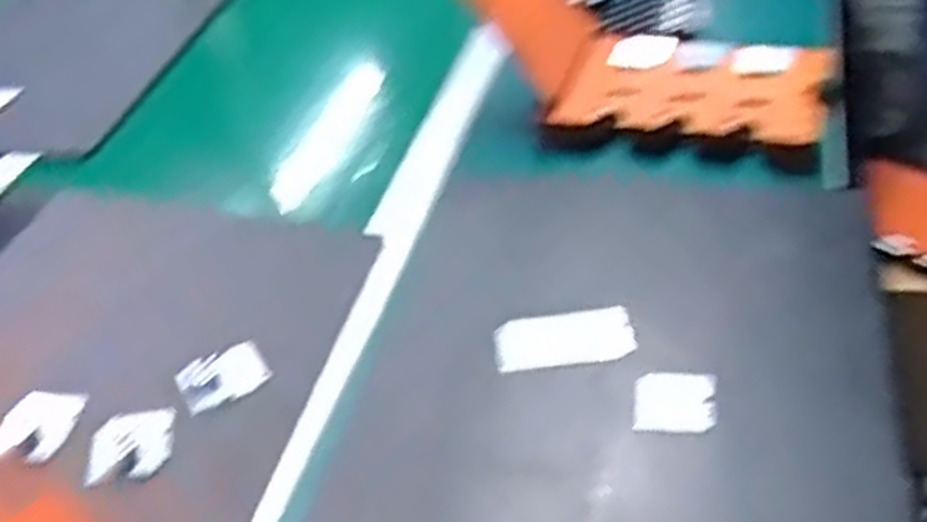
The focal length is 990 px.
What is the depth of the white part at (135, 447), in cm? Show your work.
Edges: (90, 447), (172, 447)
Actual span ~ 5.7 cm
Span in pixels = 172 - 90 = 82 px
Distance = focal length * actual span / span in pixels = 990 * 5.7 / 82 = 68.8 cm
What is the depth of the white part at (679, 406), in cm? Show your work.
Edges: (633, 403), (716, 403)
Actual span ~ 5.6 cm
Span in pixels = 716 - 633 = 83 px
Distance = focal length * actual span / span in pixels = 990 * 5.6 / 83 = 66.8 cm
